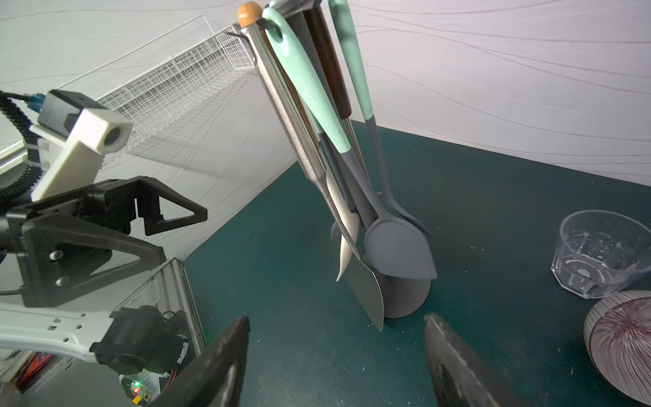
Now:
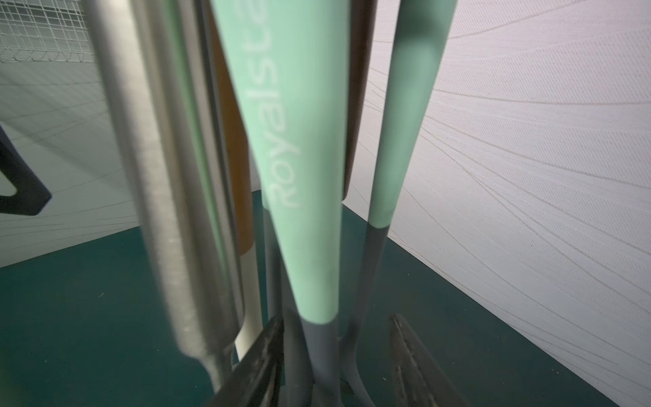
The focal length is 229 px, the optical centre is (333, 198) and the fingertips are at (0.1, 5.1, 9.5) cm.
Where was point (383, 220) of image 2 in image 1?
[366, 116]
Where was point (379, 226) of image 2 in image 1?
[365, 119]
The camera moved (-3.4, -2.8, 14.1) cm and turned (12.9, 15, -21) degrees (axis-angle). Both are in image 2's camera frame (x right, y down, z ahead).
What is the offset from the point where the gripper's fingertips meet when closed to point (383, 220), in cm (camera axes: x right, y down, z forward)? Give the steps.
In image 1: (366, 116)
Lens distortion: small, but non-square pixels can throw off triangulation
Depth by eye ≈ 9.8 cm
Right of the camera = (x − centre x) × depth / focal length = (383 − 333) × 9.8 / 229 = 2.1 cm
Down from the camera = (y − centre y) × depth / focal length = (220 − 198) × 9.8 / 229 = 0.9 cm
From the fingertips = (right, down, depth) − fingertips = (2.1, 0.9, 9.8) − (0.1, 5.1, 9.5) = (2.0, -4.2, 0.3) cm
Between the fingers? no
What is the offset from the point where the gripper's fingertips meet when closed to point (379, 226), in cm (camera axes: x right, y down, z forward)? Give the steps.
In image 1: (365, 119)
Lens distortion: small, but non-square pixels can throw off triangulation
Depth by eye ≈ 9.9 cm
Right of the camera = (x − centre x) × depth / focal length = (379 − 333) × 9.9 / 229 = 2.0 cm
Down from the camera = (y − centre y) × depth / focal length = (226 − 198) × 9.9 / 229 = 1.2 cm
From the fingertips = (right, down, depth) − fingertips = (2.0, 1.2, 9.9) − (0.1, 5.1, 9.5) = (1.9, -3.9, 0.4) cm
Between the fingers? no
